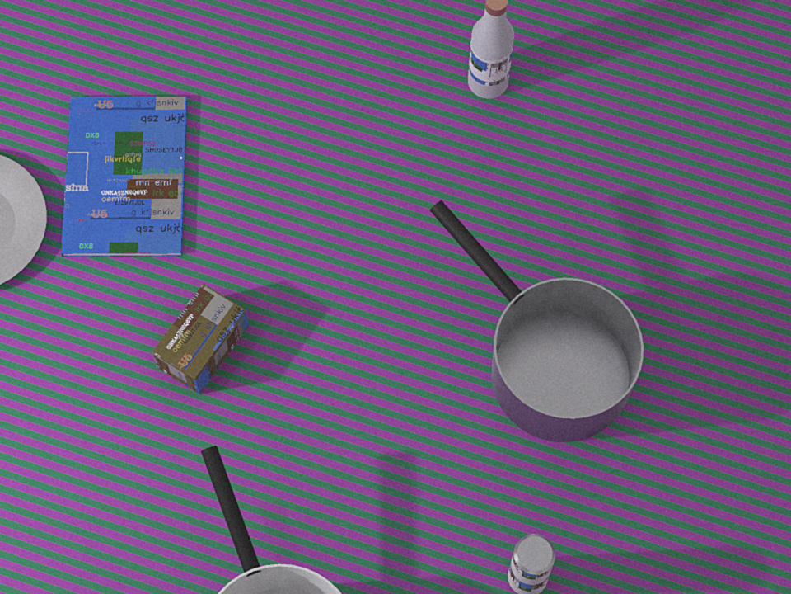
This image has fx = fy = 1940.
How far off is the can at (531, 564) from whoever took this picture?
About 2.5 m

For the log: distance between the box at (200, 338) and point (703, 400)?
About 0.7 m

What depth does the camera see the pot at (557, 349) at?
About 2.7 m

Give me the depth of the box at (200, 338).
About 2.6 m

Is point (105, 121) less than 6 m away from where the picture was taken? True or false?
True

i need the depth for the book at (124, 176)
About 2.8 m

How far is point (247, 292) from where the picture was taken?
About 2.7 m

